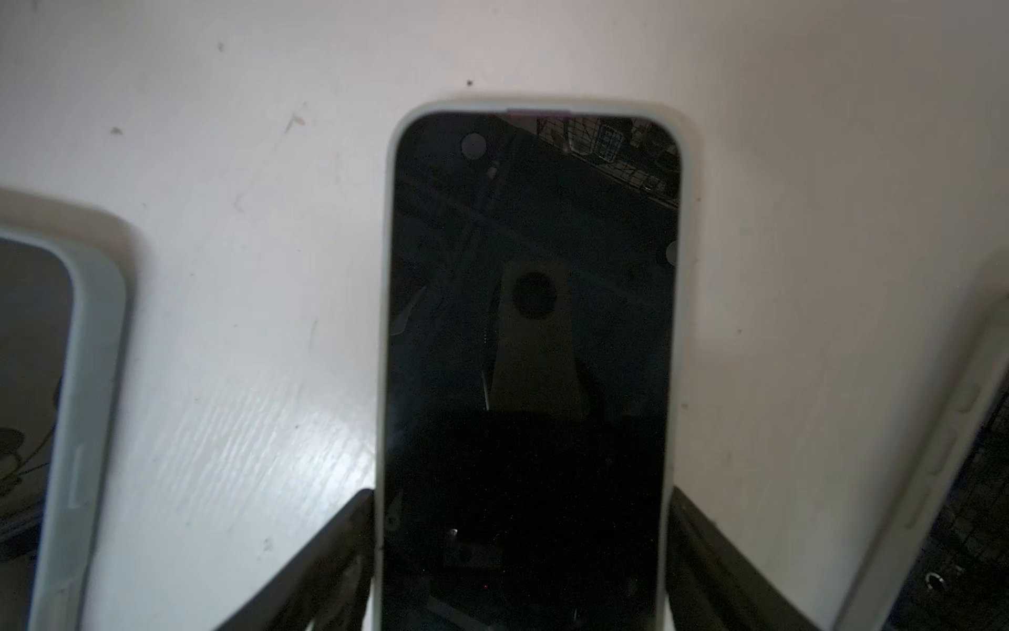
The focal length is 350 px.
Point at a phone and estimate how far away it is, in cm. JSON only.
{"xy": [534, 217], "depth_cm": 8.9}
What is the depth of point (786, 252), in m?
0.095
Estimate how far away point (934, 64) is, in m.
0.094
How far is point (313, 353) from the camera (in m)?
0.099
